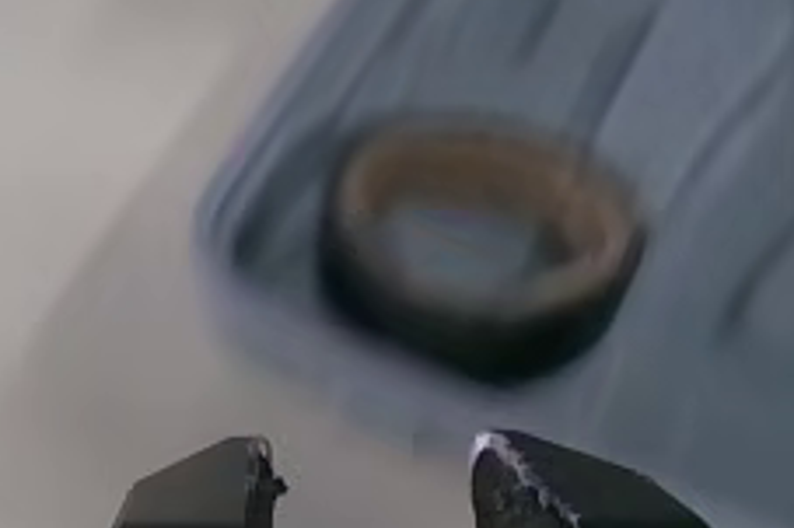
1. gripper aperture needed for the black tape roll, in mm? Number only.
42
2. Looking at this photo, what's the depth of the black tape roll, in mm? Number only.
181
